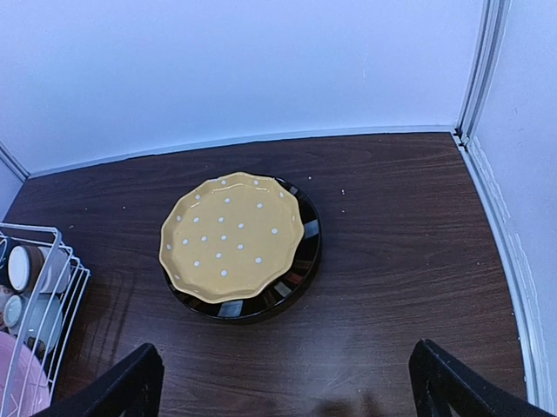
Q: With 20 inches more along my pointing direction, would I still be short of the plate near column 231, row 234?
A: no
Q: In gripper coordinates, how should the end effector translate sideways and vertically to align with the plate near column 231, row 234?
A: left 7.1 centimetres, down 10.3 centimetres
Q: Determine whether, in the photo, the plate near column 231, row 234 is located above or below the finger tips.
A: above
